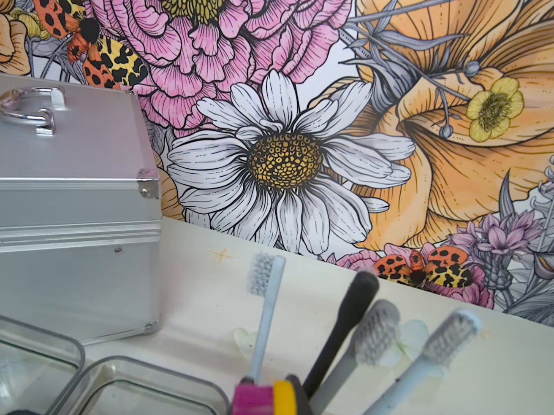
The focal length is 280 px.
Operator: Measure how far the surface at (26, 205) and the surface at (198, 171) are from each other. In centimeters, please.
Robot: Straight line: 25.7 centimeters.
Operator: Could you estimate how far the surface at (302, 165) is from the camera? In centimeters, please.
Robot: Close to 40.3 centimeters.
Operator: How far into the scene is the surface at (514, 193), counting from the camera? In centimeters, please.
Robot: Depth: 39.0 centimeters.
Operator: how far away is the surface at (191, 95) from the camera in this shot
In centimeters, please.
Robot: Depth: 37.8 centimeters.
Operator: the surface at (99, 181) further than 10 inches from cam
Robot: No
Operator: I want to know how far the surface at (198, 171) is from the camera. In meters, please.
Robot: Its depth is about 0.424 meters.
